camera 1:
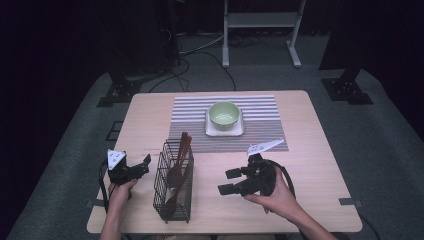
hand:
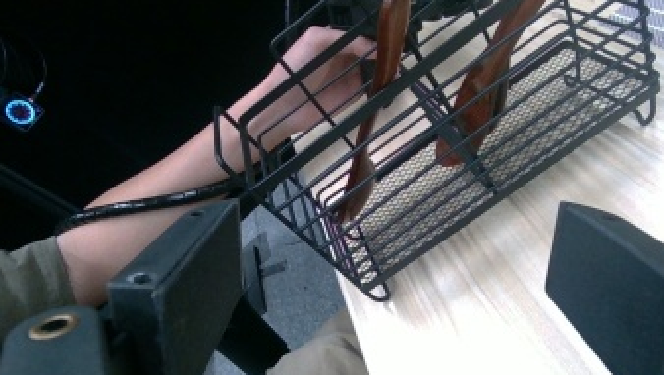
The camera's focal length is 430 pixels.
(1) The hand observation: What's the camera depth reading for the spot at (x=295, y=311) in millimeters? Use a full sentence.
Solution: Relative to the camera, the spot at (x=295, y=311) sits at a depth of 1274 mm.
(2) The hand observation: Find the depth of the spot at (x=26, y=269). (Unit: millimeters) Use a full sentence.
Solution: The camera sees the spot at (x=26, y=269) at a depth of 365 mm.
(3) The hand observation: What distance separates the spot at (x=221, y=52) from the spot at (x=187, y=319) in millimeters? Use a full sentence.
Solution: The vector from the spot at (x=221, y=52) to the spot at (x=187, y=319) has a length of 1143 mm.
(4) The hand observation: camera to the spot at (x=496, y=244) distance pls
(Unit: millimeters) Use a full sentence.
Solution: The depth of the spot at (x=496, y=244) is 255 mm.
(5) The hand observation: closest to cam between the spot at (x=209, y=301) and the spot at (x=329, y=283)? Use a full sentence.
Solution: Weighing the spot at (x=209, y=301) against the spot at (x=329, y=283) for camera distance, the nearer is the spot at (x=209, y=301).
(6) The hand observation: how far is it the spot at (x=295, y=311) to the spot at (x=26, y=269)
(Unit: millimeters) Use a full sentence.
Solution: In the real scene, the spot at (x=295, y=311) and the spot at (x=26, y=269) are separated by 969 mm, point to point.
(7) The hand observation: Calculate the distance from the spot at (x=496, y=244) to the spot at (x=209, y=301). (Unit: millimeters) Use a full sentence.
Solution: The Euclidean distance from the spot at (x=496, y=244) to the spot at (x=209, y=301) measures 214 mm.
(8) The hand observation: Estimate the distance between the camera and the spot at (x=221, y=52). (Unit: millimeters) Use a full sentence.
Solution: Seen from the camera, the spot at (x=221, y=52) lies at a depth of 1122 mm.
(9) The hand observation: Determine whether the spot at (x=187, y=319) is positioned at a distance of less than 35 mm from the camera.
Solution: no
